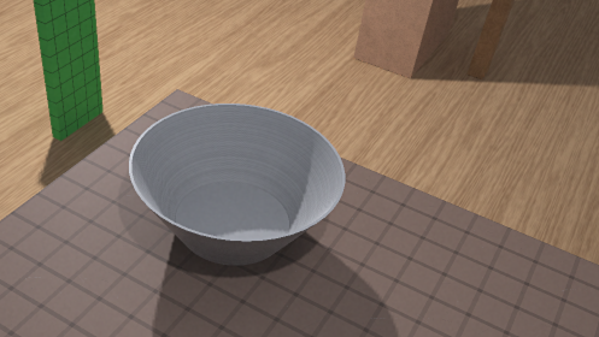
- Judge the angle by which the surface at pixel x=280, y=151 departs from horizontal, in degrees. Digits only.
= 60
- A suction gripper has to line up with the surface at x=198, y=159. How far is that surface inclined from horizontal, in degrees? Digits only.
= 60
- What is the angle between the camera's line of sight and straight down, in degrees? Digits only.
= 52
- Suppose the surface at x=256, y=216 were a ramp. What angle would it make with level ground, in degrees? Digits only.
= 0
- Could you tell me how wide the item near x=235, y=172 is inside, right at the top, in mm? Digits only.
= 211
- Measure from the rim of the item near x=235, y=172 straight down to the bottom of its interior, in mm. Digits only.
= 77
